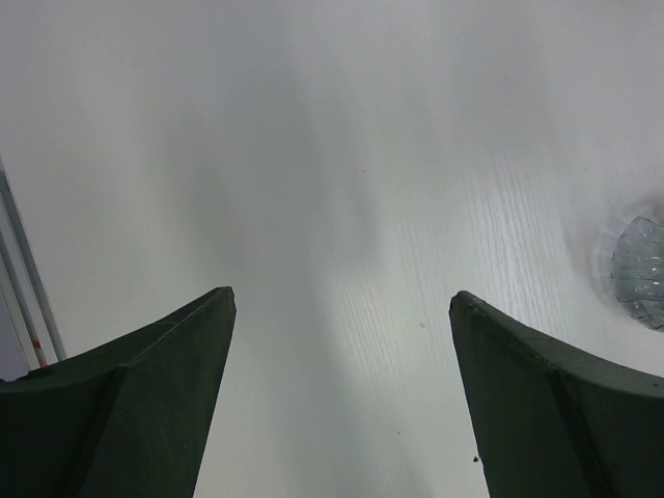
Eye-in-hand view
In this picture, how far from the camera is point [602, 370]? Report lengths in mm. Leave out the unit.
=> 77
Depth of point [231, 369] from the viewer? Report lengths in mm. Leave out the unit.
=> 337
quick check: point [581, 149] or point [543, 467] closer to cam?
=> point [543, 467]
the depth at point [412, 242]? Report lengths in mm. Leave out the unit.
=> 333
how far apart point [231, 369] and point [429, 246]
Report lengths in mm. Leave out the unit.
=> 193
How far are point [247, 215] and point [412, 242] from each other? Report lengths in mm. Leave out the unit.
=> 135
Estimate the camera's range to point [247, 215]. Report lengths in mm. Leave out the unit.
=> 325
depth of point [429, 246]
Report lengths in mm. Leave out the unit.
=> 334
